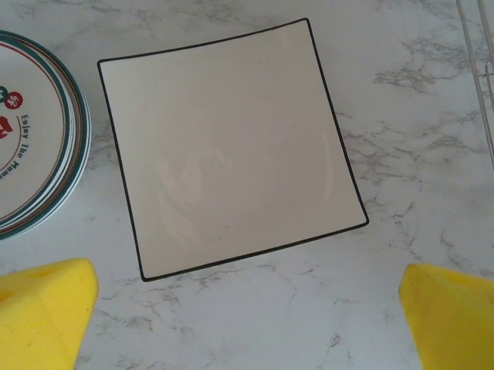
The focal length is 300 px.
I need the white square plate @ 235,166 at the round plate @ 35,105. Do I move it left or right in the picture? left
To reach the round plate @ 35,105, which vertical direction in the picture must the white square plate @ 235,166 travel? up
